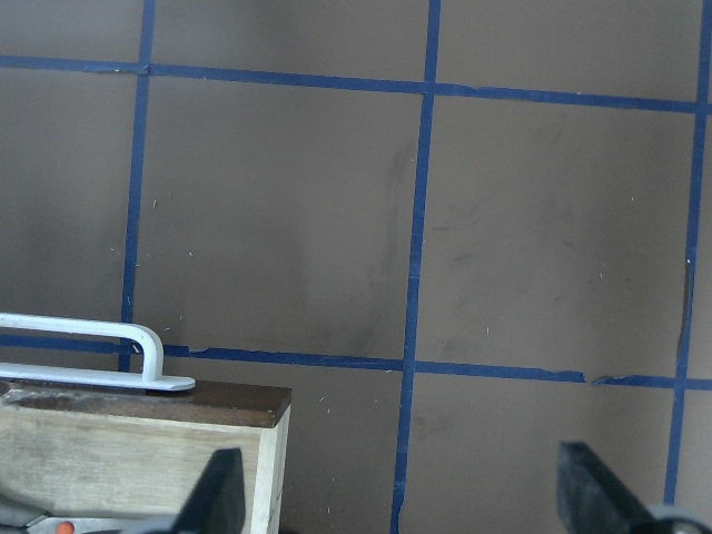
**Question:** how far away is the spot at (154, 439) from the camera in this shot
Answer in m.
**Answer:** 0.327 m

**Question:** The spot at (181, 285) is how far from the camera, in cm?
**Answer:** 44.2 cm

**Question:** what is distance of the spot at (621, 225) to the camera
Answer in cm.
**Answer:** 44.4 cm

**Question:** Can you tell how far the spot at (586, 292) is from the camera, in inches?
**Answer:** 17.5 in

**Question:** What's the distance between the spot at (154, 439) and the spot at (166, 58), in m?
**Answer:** 0.308 m

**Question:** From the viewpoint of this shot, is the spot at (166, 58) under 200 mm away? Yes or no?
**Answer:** no

